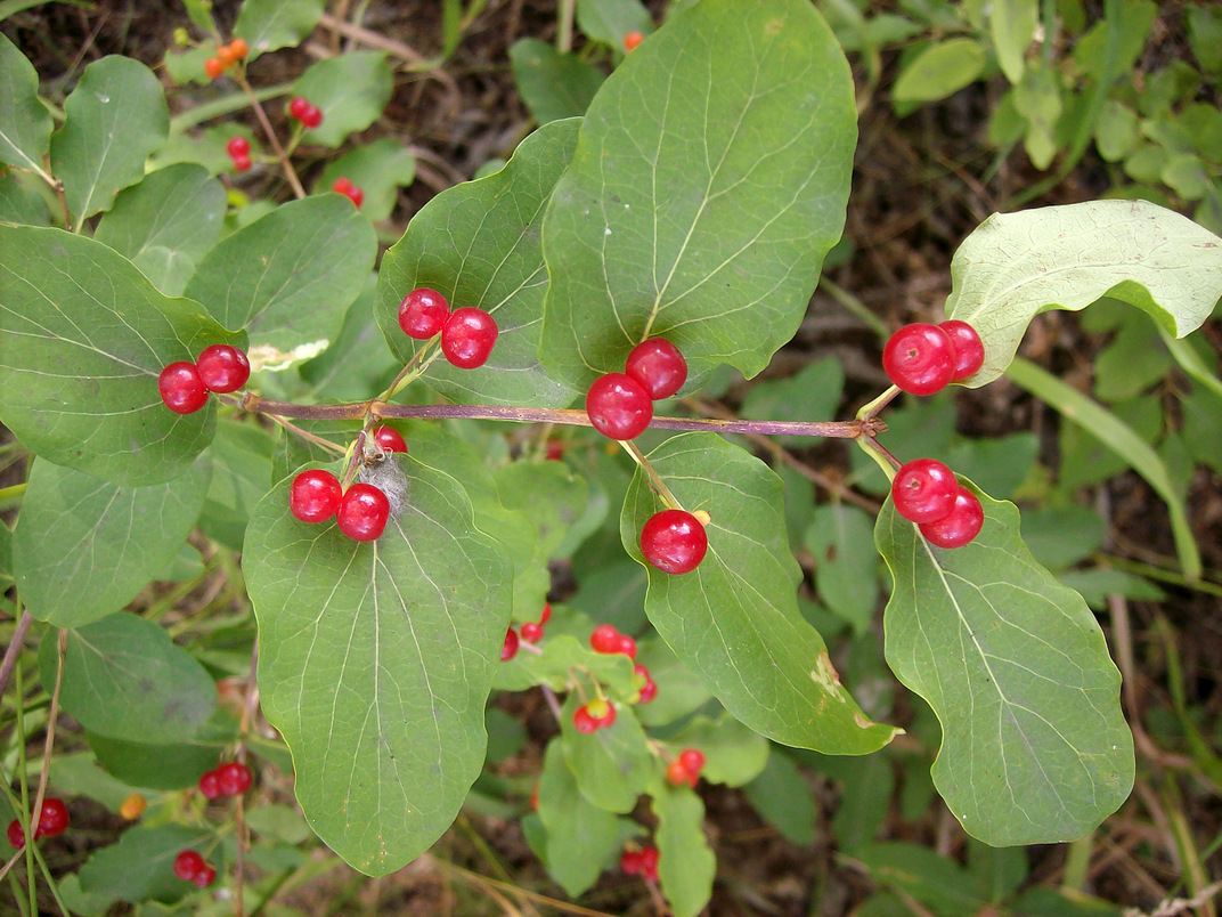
grip width for the berry pair on stalk at (x=451, y=326): 0.7 cm
the green leaf at (x=379, y=660) actual length: 5.0 cm
the green leaf at (x=379, y=660) real width: 2.9 cm
